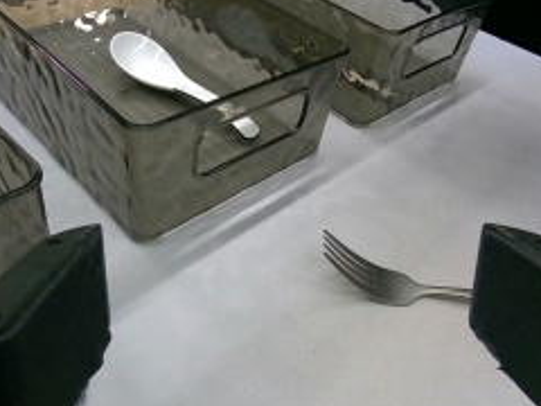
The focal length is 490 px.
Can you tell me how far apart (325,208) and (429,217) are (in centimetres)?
6.7

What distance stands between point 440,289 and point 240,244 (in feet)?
0.363

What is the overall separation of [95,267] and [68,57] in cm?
34.3

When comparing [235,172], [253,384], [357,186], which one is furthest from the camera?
[357,186]

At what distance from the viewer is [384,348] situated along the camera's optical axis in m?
0.235

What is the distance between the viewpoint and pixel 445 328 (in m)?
0.250

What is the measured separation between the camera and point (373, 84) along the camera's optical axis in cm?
35.0

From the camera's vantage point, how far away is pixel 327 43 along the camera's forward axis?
29.9 centimetres

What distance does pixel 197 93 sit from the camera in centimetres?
35.6

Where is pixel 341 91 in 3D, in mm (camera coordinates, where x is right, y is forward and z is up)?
(52, 367, 83)

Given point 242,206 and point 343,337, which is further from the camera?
point 242,206

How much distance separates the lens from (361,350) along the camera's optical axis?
9.15 inches

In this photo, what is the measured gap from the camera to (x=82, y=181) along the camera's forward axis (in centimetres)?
27.6

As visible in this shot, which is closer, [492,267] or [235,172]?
[492,267]

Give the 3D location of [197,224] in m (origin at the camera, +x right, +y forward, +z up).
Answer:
(-0.042, 0.274, -0.012)

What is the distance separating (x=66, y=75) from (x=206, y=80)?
0.533 feet

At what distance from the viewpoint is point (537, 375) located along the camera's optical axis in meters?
0.079

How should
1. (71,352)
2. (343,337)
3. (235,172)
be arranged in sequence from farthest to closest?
(235,172) → (343,337) → (71,352)

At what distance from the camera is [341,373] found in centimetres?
22.2

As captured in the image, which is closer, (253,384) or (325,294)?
(253,384)

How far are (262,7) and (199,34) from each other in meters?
0.078

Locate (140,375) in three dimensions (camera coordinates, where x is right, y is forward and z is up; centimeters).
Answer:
(-5.6, 20.6, -7.4)

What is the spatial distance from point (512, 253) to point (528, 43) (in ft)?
2.088
